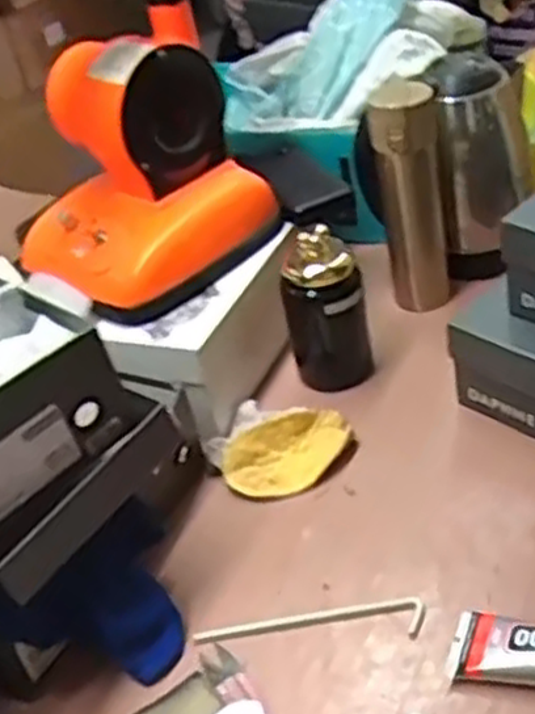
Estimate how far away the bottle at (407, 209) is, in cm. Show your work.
Endpoints: (396, 76), (414, 312)
Physical span ~ 25.0 cm
Apparent span = sqrt((414 - 396)**2 + (312 - 76)**2) = 237 px
Focal length ~ 920 px
Depth = focal length * physical span / apparent span = 920 * 25.0 / 237 = 97.0 cm
